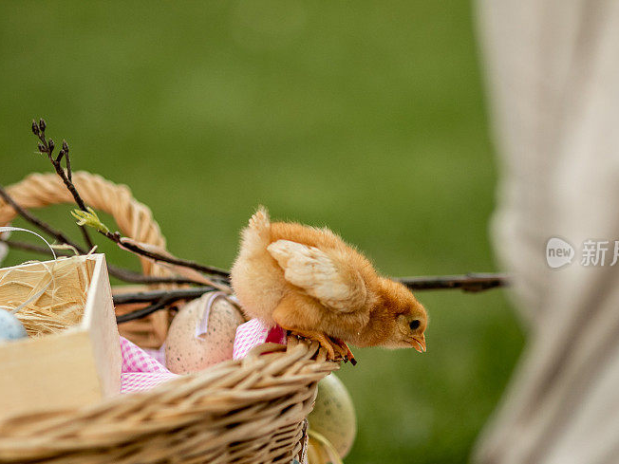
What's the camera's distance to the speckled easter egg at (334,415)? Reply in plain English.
The camera is separated from the speckled easter egg at (334,415) by 0.565 m.
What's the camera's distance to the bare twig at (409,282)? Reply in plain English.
The camera is separated from the bare twig at (409,282) by 0.591 m.
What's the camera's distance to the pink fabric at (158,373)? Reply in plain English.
The camera is separated from the pink fabric at (158,373) by 0.530 m.
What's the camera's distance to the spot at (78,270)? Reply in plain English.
The camera is separated from the spot at (78,270) by 0.527 m.
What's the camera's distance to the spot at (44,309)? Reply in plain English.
The camera is separated from the spot at (44,309) by 0.530 m.
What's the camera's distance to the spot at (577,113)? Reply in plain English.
The camera is separated from the spot at (577,113) by 0.687 m.
